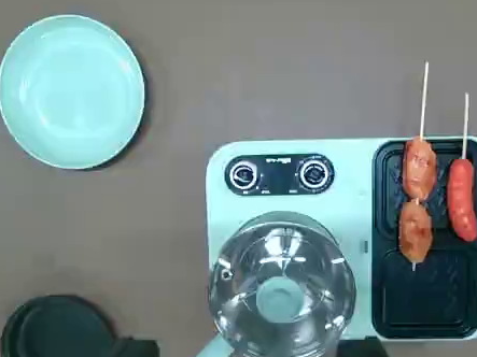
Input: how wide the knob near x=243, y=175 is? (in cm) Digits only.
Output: 3.6
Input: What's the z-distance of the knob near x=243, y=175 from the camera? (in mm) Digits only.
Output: 511
